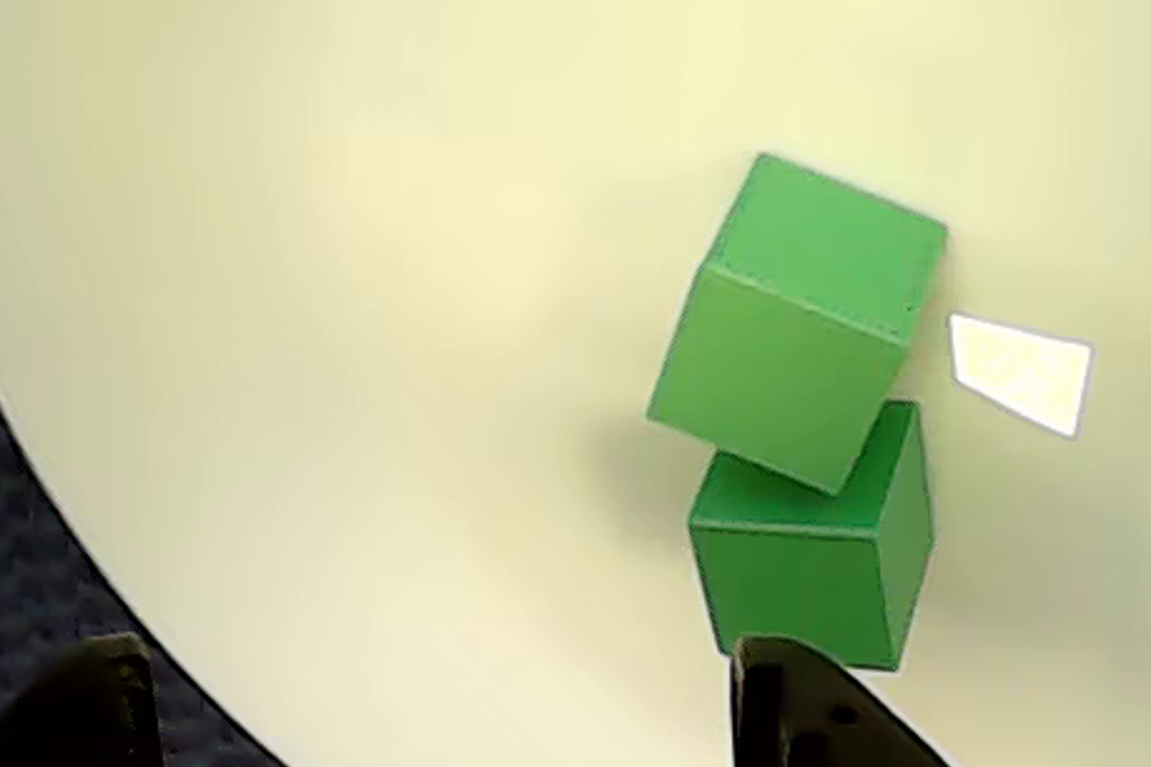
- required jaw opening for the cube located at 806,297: 2.2 centimeters.
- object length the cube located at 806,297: 3.1 centimeters.
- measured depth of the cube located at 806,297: 13.5 centimeters.
